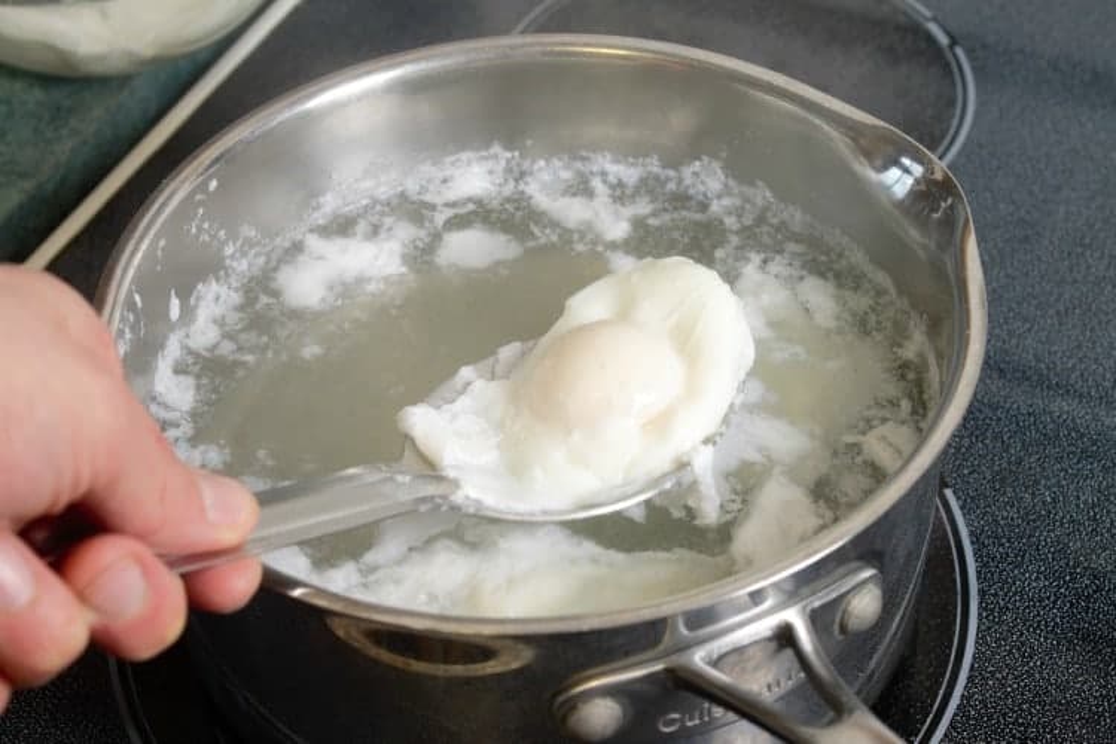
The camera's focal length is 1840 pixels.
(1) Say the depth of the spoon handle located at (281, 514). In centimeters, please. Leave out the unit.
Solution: 34.8
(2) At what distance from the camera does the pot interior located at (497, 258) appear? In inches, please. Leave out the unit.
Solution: 18.6
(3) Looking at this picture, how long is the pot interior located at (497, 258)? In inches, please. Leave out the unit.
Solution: 8.2
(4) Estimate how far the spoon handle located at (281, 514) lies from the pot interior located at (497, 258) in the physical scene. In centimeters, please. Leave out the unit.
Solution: 14.2
